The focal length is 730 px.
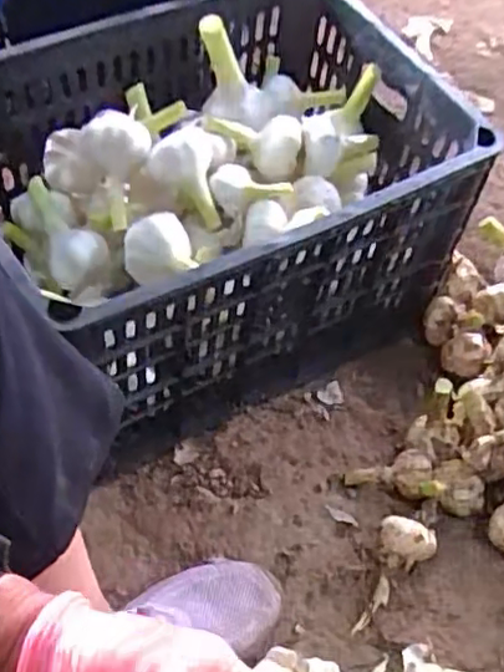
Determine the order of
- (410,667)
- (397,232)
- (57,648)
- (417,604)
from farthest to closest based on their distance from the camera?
(397,232), (417,604), (410,667), (57,648)

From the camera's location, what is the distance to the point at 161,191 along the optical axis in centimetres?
71.1

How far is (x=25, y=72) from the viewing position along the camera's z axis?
0.72m

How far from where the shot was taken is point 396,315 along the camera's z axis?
2.693ft

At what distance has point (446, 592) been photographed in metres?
0.63

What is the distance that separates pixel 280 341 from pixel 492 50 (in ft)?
1.93

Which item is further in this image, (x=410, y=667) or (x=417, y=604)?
(x=417, y=604)

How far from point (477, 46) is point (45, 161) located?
0.64 metres

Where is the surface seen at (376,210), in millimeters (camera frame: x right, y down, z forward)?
(99, -91, 630)

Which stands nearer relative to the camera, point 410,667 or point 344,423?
point 410,667

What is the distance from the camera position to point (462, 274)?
0.83 meters

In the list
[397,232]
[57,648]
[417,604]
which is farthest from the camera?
[397,232]

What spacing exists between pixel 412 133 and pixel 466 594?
43.0cm

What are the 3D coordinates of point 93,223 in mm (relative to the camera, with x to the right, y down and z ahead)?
(-146, -95, 717)

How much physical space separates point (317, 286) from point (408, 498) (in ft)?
0.70

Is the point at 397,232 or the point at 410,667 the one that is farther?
the point at 397,232

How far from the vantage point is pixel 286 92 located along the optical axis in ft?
2.65

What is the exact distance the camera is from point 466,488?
67.5cm

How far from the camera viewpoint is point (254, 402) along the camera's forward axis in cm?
75.1

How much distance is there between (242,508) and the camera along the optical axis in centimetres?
67.2

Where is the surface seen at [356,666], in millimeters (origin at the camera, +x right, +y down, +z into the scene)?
(90, 280, 578)

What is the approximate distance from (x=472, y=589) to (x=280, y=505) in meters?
0.19

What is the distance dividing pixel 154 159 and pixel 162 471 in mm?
277
